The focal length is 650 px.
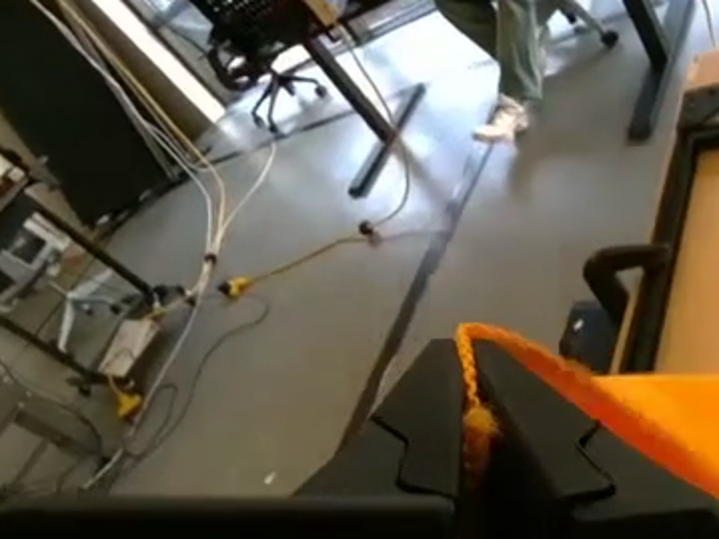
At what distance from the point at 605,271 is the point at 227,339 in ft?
8.133

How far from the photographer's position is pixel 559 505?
0.058m

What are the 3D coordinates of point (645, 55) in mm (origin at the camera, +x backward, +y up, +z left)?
(-2268, 780, -1043)

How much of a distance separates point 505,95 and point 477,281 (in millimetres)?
828

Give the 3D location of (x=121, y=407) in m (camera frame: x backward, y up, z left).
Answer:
(-3.028, -0.626, 1.075)

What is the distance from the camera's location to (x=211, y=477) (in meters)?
2.321

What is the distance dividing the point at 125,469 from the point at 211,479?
23.64 inches

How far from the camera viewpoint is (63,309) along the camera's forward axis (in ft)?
12.129

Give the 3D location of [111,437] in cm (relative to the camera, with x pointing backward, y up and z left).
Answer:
(-292.8, -73.7, 108.3)

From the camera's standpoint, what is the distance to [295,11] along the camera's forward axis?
219.7 centimetres

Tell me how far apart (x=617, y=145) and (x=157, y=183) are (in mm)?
3619

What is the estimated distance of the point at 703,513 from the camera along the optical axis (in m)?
0.035

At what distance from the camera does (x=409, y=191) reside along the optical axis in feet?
8.911

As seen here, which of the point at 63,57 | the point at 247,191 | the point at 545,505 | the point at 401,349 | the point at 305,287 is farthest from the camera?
the point at 63,57

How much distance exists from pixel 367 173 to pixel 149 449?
151.4 centimetres

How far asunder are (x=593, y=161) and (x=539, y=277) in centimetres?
48.4

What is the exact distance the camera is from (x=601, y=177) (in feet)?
6.649

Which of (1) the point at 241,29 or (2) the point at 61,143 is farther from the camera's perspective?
(2) the point at 61,143

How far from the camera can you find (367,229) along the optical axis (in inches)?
106.57

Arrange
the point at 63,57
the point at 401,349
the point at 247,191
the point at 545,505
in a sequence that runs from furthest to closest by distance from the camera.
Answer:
the point at 63,57, the point at 247,191, the point at 401,349, the point at 545,505

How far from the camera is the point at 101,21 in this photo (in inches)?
178.47

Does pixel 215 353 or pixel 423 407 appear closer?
pixel 423 407

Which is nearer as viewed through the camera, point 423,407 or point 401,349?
point 423,407
